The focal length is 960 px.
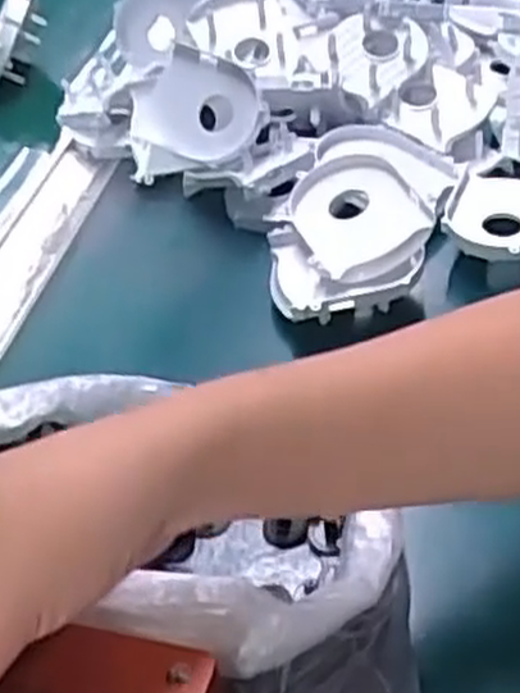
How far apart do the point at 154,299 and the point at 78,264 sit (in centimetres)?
5.3

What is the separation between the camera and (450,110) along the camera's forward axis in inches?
23.74

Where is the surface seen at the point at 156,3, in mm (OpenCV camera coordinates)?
(-71, -241, 688)

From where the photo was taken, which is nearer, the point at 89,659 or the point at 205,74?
the point at 89,659

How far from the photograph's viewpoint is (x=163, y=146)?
0.607 m

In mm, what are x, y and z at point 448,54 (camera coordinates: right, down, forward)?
(130, -201, 654)

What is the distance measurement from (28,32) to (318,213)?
0.338 meters

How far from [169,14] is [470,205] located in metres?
0.267

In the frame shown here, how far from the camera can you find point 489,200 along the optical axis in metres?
0.565

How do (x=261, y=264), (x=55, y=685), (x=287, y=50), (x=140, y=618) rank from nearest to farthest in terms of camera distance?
(x=55, y=685), (x=140, y=618), (x=261, y=264), (x=287, y=50)

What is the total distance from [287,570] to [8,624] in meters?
0.158

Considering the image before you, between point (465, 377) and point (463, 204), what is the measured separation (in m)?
0.281

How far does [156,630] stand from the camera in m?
0.336

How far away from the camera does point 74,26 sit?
35.10 inches

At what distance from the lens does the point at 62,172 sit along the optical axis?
2.258 ft

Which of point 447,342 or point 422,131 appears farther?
point 422,131

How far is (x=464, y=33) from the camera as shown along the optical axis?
677mm

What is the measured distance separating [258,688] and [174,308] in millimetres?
287

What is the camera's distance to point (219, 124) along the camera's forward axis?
2.020 feet

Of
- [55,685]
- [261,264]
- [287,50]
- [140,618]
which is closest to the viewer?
[55,685]

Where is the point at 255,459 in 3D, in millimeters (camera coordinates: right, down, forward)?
(-1, 35, 301)

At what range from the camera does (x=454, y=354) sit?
12.39 inches

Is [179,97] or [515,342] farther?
[179,97]
